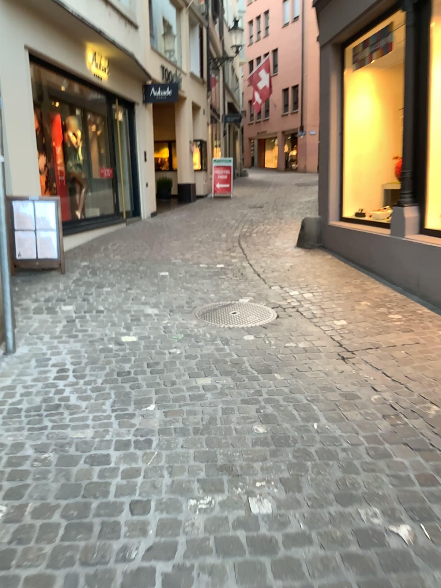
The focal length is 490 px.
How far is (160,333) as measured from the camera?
362 cm

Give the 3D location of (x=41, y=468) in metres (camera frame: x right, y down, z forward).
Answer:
(-0.73, 0.74, 2.02)

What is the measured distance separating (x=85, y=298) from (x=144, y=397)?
1993 mm

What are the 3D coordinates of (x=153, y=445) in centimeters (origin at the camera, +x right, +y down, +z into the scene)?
(-29, 70, 219)

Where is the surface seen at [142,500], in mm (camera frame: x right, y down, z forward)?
(-287, 794, 1834)

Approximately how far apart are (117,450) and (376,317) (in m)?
2.60

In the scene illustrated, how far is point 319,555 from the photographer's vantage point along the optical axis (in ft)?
5.20

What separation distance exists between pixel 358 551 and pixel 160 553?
64 cm

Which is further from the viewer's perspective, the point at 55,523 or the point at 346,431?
the point at 346,431

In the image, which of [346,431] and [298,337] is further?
[298,337]

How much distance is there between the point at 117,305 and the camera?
4.24 m

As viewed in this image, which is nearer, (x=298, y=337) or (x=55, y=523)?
(x=55, y=523)

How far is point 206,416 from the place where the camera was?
8.09 ft

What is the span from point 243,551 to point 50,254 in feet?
12.4

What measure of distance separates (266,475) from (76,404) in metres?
1.10

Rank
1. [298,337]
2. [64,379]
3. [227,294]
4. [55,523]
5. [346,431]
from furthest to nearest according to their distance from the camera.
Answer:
[227,294], [298,337], [64,379], [346,431], [55,523]

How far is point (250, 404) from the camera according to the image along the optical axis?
259 centimetres

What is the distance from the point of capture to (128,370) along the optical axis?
9.80 ft

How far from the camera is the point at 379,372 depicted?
9.88ft

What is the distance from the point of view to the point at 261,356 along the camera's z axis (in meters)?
3.25

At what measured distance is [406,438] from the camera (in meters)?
2.29

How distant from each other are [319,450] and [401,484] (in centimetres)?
36

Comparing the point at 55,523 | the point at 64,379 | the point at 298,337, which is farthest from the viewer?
the point at 298,337
